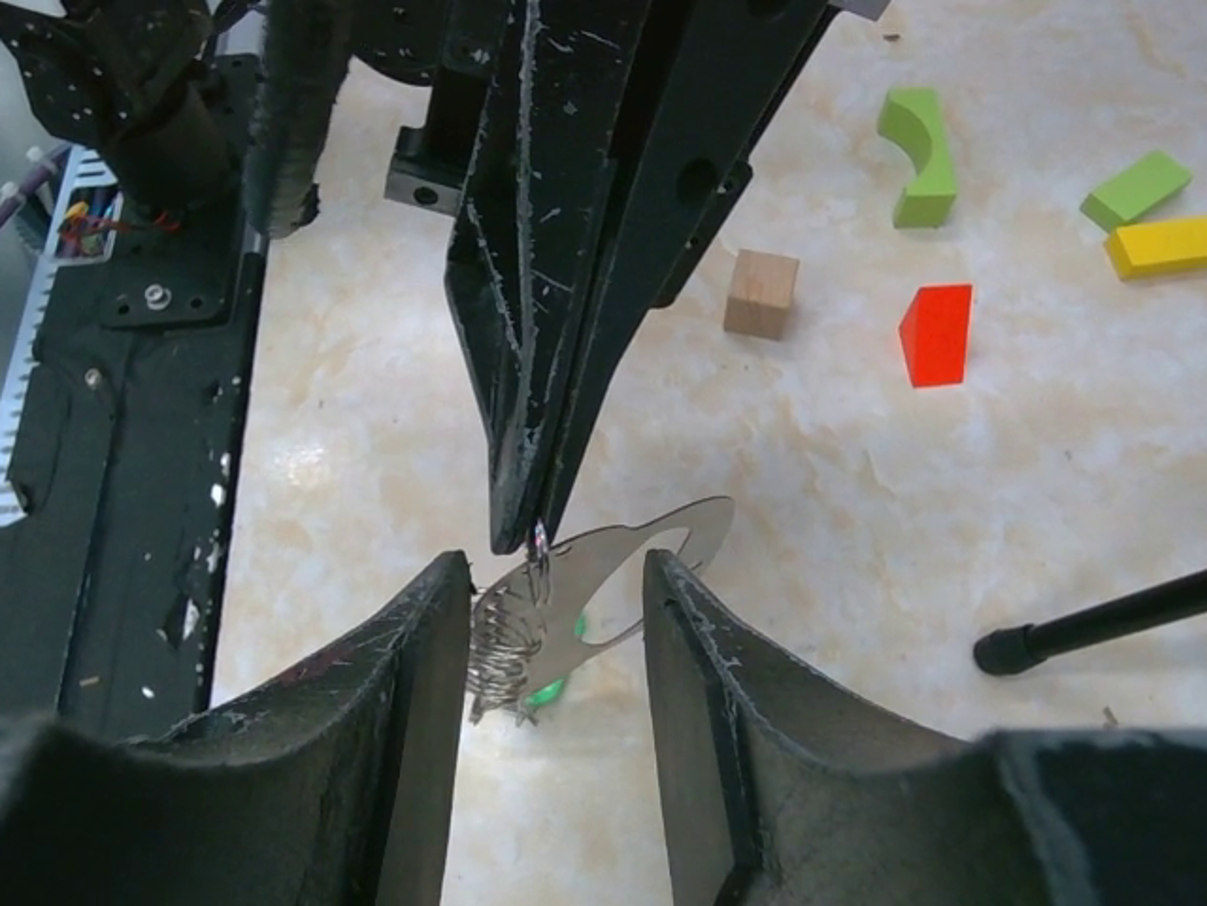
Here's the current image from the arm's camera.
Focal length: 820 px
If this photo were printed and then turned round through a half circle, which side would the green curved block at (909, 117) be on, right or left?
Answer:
Left.
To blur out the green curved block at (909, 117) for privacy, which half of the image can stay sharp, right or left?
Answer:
Left.
